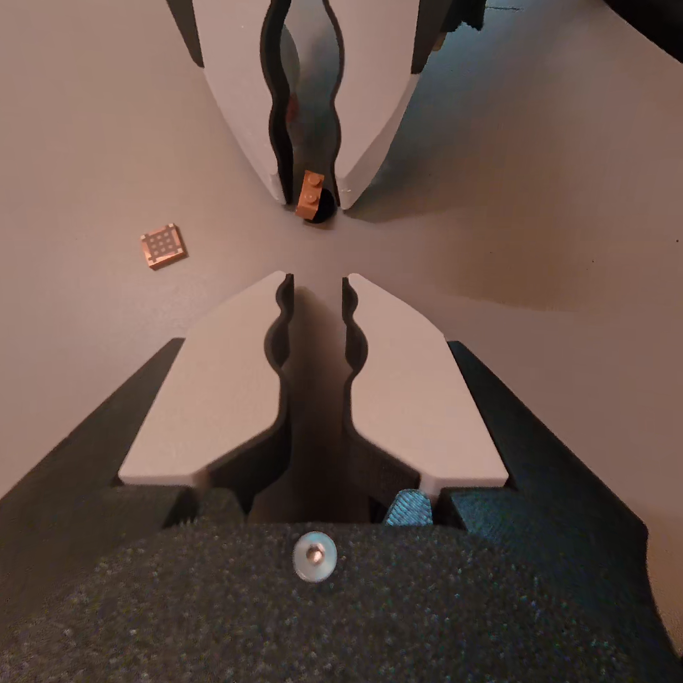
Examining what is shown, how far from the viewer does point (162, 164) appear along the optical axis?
0.526 feet

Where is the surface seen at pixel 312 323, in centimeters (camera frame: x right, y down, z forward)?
(-1.2, -0.8, 14.6)

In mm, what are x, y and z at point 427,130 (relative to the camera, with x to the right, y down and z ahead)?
(39, -97, 162)

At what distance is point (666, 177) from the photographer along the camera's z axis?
15.5 centimetres

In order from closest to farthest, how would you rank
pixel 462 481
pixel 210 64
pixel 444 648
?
pixel 444 648 < pixel 462 481 < pixel 210 64

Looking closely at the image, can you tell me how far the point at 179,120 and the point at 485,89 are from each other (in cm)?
14.7

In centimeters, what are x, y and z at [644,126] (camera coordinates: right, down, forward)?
(13.2, -9.5, 16.0)

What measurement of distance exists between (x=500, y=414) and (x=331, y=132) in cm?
14.5

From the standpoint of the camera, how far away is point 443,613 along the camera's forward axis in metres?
0.049

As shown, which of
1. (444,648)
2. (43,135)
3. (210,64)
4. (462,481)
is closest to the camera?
(444,648)

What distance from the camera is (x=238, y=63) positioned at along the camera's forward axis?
0.357ft

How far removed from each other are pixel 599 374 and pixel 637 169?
0.092m

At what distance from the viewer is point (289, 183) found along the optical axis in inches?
5.71

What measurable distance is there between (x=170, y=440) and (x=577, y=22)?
251 millimetres

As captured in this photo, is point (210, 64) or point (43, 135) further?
point (43, 135)

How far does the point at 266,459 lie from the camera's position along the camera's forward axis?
0.072 m

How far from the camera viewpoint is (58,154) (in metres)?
0.162

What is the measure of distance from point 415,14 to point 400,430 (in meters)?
0.110

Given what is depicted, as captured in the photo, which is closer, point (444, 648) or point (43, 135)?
point (444, 648)

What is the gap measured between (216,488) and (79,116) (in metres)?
0.204

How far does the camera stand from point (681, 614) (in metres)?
0.128

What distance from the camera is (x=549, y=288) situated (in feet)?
0.484
